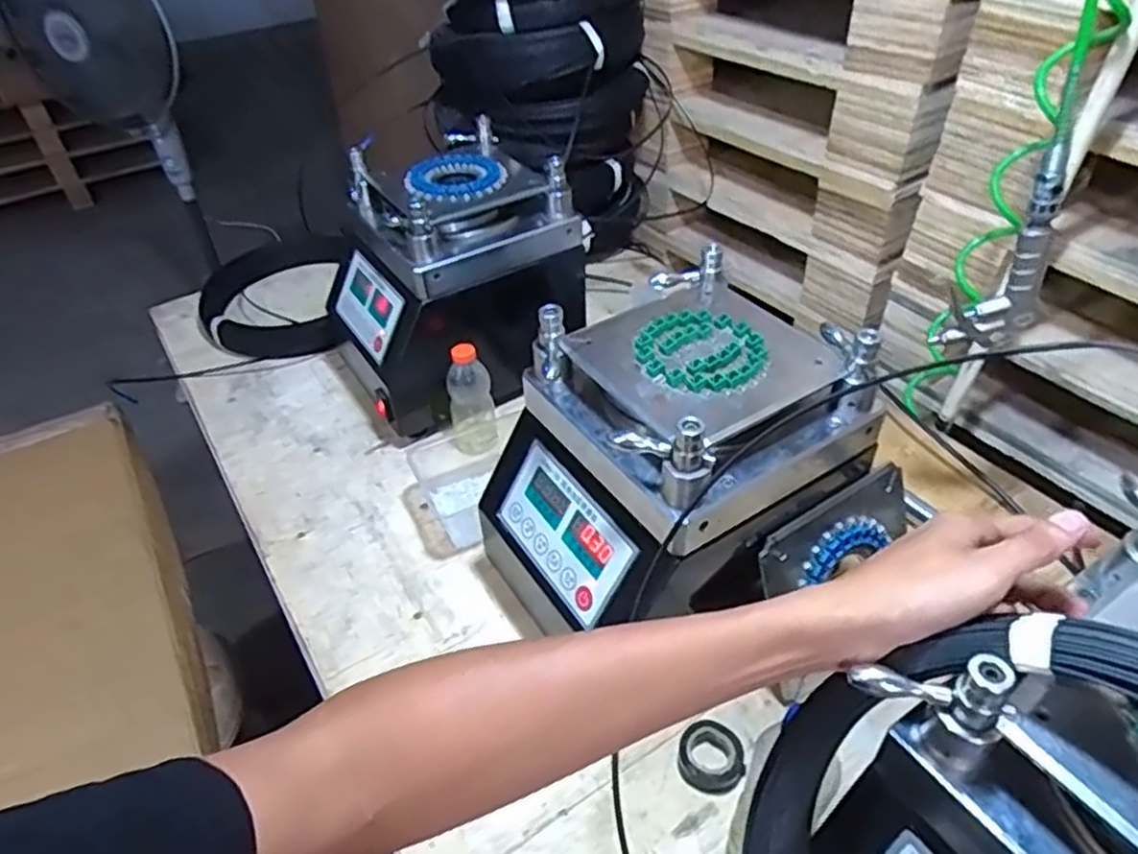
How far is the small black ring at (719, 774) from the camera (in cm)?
60.5
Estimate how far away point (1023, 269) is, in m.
0.599
